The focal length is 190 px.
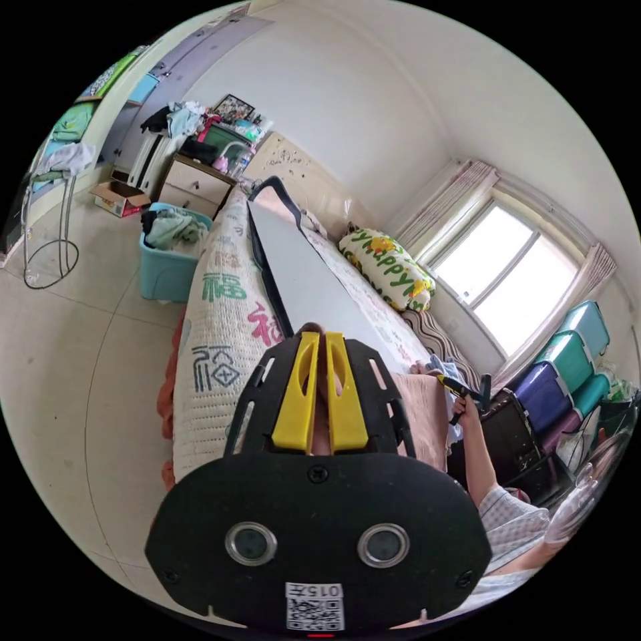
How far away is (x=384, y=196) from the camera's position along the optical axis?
2.42 m

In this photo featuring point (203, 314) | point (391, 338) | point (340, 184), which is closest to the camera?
point (203, 314)

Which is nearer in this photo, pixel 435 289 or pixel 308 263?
pixel 308 263

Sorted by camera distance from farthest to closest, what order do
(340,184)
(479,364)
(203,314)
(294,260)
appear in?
(340,184), (479,364), (294,260), (203,314)

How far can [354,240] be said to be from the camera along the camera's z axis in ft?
6.78

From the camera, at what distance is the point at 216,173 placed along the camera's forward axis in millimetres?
1127

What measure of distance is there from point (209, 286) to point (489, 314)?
9.108ft

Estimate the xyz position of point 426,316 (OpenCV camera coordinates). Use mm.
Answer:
(1162, -121, 1918)

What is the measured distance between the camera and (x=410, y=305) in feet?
6.24

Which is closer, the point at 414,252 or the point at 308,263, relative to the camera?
the point at 308,263

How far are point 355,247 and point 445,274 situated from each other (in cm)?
141.9

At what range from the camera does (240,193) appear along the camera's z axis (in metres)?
1.18

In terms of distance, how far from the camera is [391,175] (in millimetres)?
2168

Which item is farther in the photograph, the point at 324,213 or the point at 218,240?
the point at 324,213

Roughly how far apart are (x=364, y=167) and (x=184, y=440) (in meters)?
3.07

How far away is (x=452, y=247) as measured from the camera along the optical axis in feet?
7.41

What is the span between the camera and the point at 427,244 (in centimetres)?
220.2

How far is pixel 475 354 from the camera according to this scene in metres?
1.70

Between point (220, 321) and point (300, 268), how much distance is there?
518mm

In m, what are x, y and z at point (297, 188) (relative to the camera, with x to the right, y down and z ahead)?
(-0.307, -1.675, 1.903)

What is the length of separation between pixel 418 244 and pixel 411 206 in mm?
828

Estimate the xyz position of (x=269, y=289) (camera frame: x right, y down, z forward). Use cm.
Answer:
(-14.9, -10.5, 50.5)

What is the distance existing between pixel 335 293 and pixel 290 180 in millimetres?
1903
